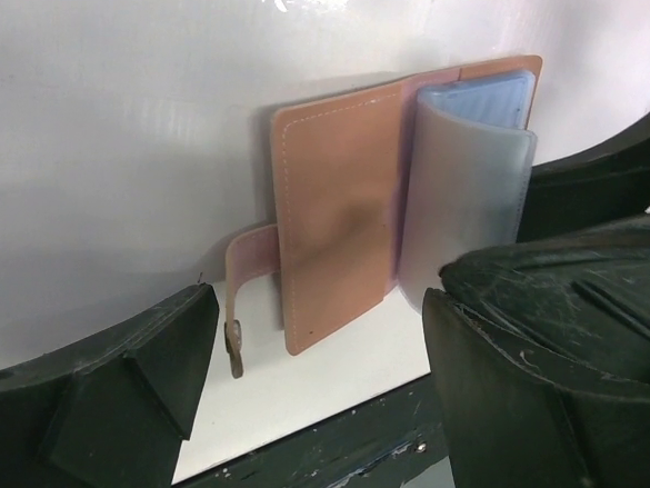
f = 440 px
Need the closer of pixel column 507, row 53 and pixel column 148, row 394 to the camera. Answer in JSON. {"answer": "pixel column 148, row 394"}
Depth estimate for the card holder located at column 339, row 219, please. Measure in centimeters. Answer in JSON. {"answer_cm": 17.1}
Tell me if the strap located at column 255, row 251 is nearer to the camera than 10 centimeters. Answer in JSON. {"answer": false}
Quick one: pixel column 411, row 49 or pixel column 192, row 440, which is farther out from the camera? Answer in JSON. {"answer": "pixel column 192, row 440"}
